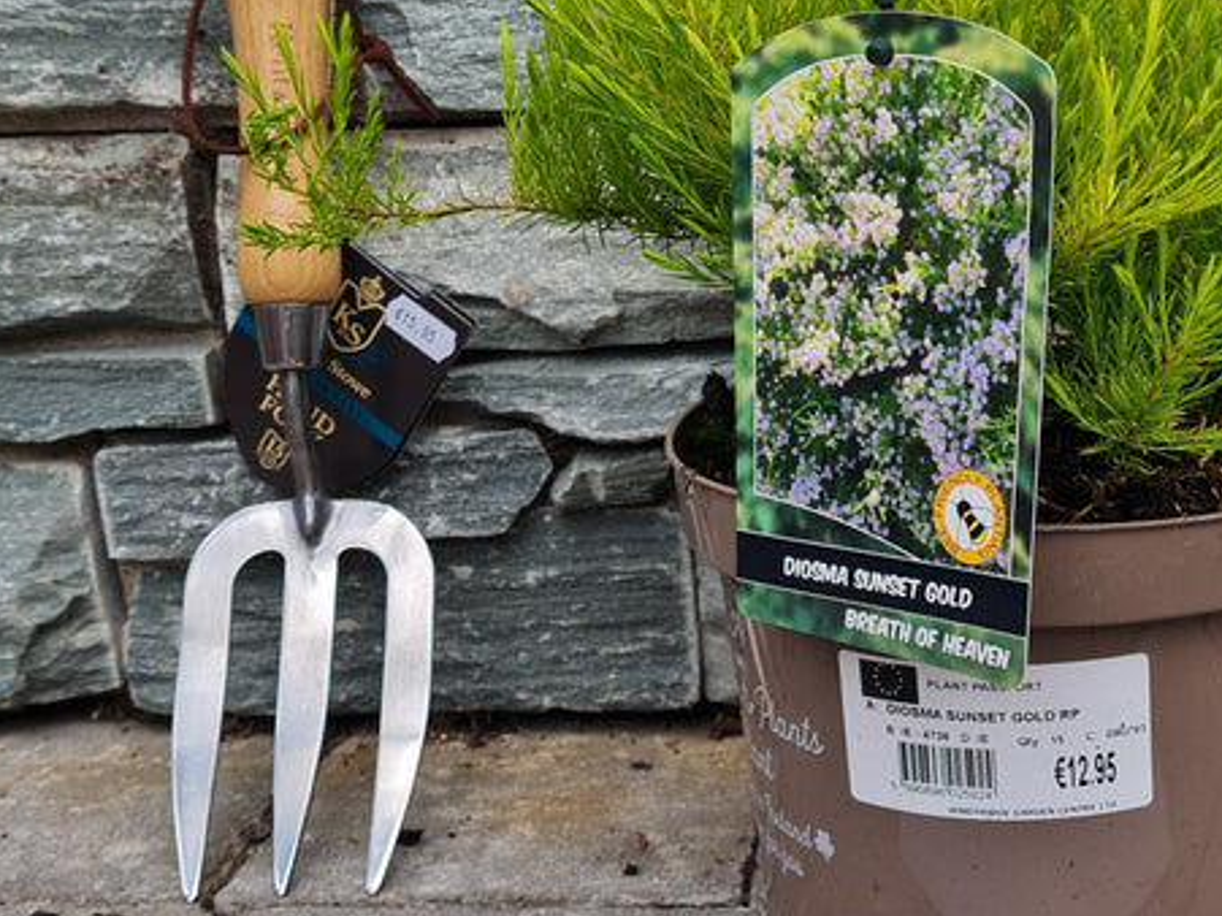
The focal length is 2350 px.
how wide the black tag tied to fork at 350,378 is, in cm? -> The width of the black tag tied to fork at 350,378 is 7.0 centimeters.
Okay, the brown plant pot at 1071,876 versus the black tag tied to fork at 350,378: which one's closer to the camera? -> Of the brown plant pot at 1071,876 and the black tag tied to fork at 350,378, nearest the camera position is the brown plant pot.
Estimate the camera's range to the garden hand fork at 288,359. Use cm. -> Relative to the camera, the garden hand fork at 288,359 sits at a depth of 75.0 centimeters.
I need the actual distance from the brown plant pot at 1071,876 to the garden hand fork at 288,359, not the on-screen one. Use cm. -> From the brown plant pot at 1071,876 to the garden hand fork at 288,359 it is 30.9 centimeters.
